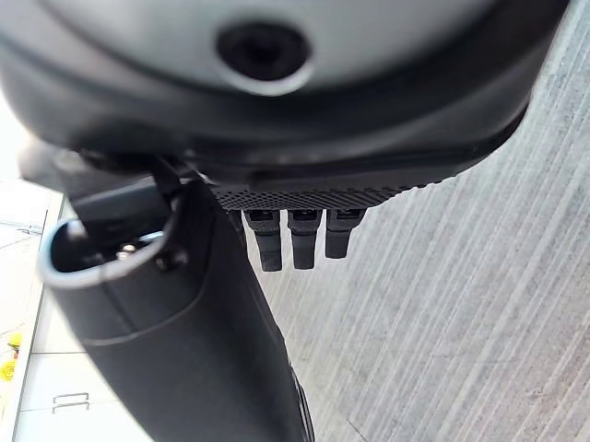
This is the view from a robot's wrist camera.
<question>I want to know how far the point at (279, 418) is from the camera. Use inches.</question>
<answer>around 3.1 in</answer>
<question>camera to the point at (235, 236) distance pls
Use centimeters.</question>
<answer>around 6.7 cm</answer>
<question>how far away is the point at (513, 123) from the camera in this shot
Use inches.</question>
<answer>around 2.6 in</answer>
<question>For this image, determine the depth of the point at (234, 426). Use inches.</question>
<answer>around 2.7 in</answer>
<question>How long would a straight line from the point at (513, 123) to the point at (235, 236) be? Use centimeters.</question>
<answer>around 7.2 cm</answer>
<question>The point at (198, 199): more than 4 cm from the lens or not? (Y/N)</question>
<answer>Y</answer>
